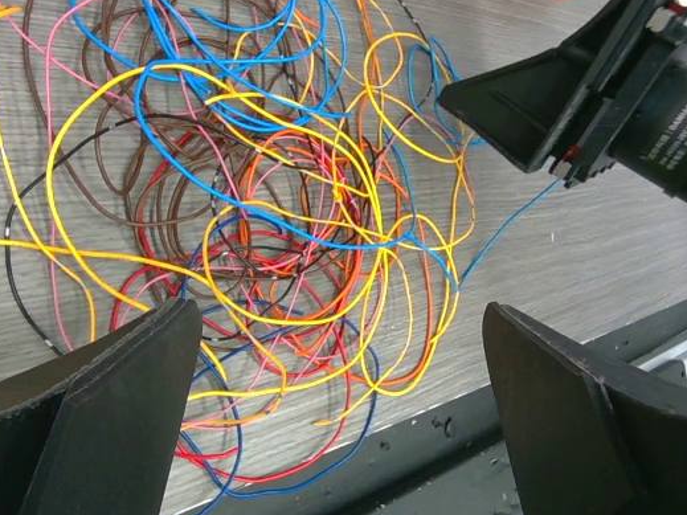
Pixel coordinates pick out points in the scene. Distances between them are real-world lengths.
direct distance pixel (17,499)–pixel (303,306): 21cm
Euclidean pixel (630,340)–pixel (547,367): 51cm
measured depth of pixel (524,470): 12cm
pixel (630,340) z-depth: 53cm
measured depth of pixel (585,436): 9cm
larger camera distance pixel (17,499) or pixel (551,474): pixel (551,474)
